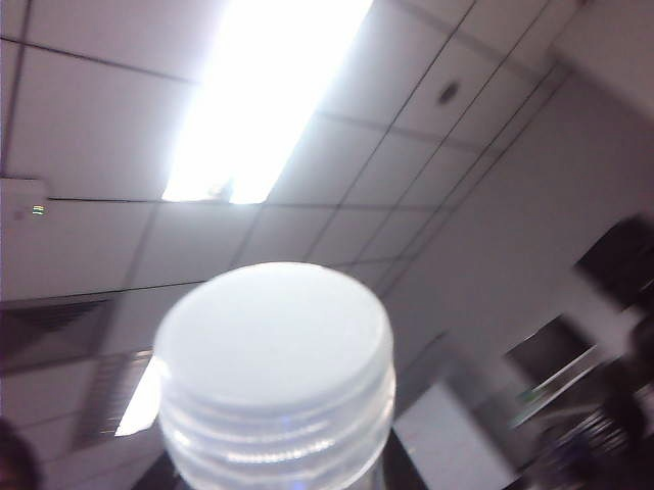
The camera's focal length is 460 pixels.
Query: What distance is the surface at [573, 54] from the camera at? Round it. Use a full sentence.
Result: In camera coordinates, the surface at [573, 54] has a depth of 2.9 m.
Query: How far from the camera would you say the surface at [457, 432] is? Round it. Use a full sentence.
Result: The surface at [457, 432] sits 3.2 m from the camera.
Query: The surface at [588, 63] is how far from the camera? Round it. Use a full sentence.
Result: In this image, the depth of the surface at [588, 63] is roughly 2.8 m.
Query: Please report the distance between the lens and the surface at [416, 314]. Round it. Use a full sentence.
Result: Measured from the camera, the surface at [416, 314] is 3.8 m away.
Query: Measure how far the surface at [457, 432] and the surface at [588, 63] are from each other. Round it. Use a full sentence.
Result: From the surface at [457, 432] to the surface at [588, 63] it is 2.5 m.
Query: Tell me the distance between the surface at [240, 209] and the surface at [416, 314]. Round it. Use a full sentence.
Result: The Euclidean distance from the surface at [240, 209] to the surface at [416, 314] measures 2.0 m.
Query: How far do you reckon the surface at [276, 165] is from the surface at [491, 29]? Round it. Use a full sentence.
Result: distance from the surface at [276, 165] to the surface at [491, 29] is roughly 1.4 m
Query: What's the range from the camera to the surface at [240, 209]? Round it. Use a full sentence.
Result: The depth at the surface at [240, 209] is 2.4 m.
